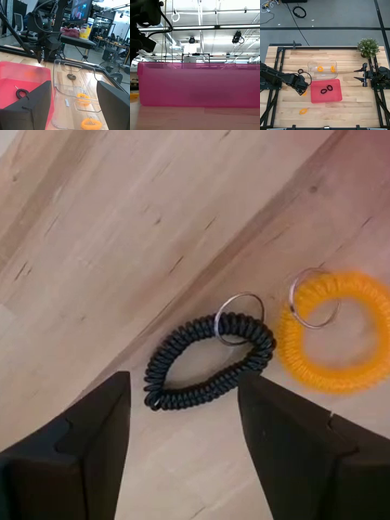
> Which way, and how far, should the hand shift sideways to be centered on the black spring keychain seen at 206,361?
1.3 cm to the right.
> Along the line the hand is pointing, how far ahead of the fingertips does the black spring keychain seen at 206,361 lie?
5.0 cm.
